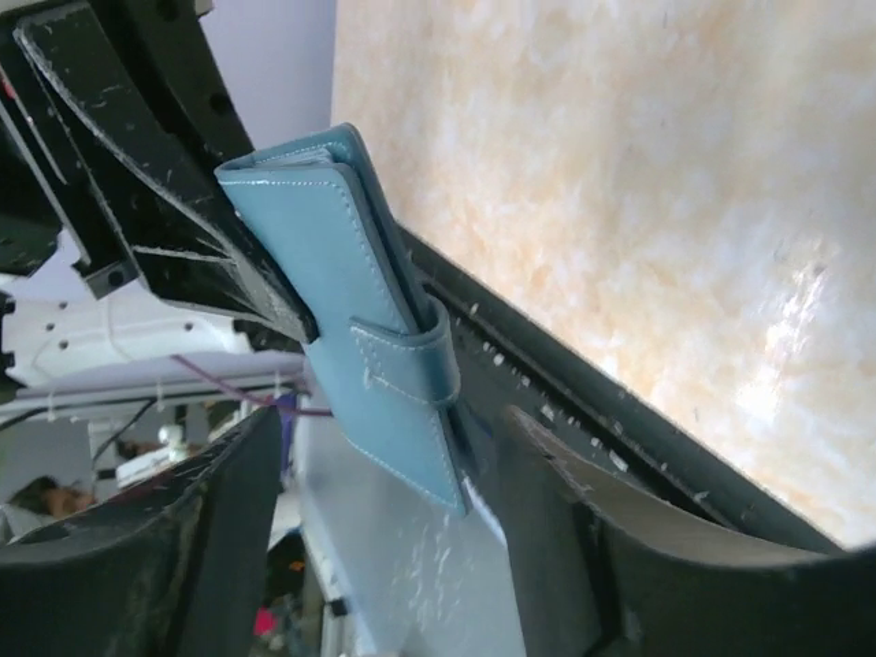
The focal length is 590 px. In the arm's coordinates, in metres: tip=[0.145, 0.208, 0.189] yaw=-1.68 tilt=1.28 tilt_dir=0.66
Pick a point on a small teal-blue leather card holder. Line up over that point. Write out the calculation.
Small teal-blue leather card holder: at (304, 192)
Going straight down, the gripper lands at: (424, 410)
Error right in the image: about -0.009 m
Error up in the image: about 0.054 m
Image right, in the arm's axes = (cos(yaw), sin(yaw)) = (cos(-1.68), sin(-1.68)) = (-0.109, -0.994)
Image up, in the arm's axes = (-sin(yaw), cos(yaw)) = (0.994, -0.109)
Move = error right * image right + error up * image up = -0.009 * (-0.109, -0.994) + 0.054 * (0.994, -0.109) = (0.055, 0.003) m
Target = tip + move = (0.145, 0.208) + (0.055, 0.003) = (0.200, 0.211) m
Length of the move = sqrt(0.055^2 + 0.003^2) = 0.055 m
Lined up already (within 0.02 m)? 0.055 >= 0.02, so no
